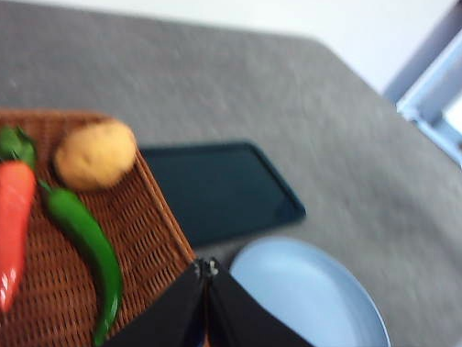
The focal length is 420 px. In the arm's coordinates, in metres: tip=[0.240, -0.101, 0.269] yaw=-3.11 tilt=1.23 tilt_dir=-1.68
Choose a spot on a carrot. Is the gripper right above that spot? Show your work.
Carrot: pixel (9, 229)
Where the gripper would land: below the picture
Error right in the picture ≈ -0.102 m
Error up in the picture ≈ 0.173 m
Picture right, in the arm's axes = (cos(yaw), sin(yaw)) = (cos(-3.11), sin(-3.11)) = (-1.000, -0.032)
Picture up, in the arm's axes = (-sin(yaw), cos(yaw)) = (0.032, -1.000)
Move = error right · picture right + error up · picture up = -0.102 · (-1.000, -0.032) + 0.173 · (0.032, -1.000) = (0.108, -0.170) m
Goal = tip + move = (0.240, -0.101) + (0.108, -0.170) = (0.348, -0.271) m
Length of the move = √(0.108² + (-0.170)²) = 0.201 m
Lined up (within 0.02 m)? 0.201 ≥ 0.02, so no
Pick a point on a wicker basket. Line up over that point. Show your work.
Wicker basket: pixel (148, 233)
Where the gripper would land: below the picture
Error right in the picture ≈ 0.019 m
Error up in the picture ≈ 0.212 m
Picture right, in the arm's axes = (cos(yaw), sin(yaw)) = (cos(-3.11), sin(-3.11)) = (-1.000, -0.032)
Picture up, in the arm's axes = (-sin(yaw), cos(yaw)) = (0.032, -1.000)
Move = error right · picture right + error up · picture up = 0.019 · (-1.000, -0.032) + 0.212 · (0.032, -1.000) = (-0.012, -0.213) m
Goal = tip + move = (0.240, -0.101) + (-0.012, -0.213) = (0.228, -0.314) m
Length of the move = √((-0.012)² + (-0.213)²) = 0.213 m
Already lined up (within 0.02 m)? 0.213 ≥ 0.02, so no
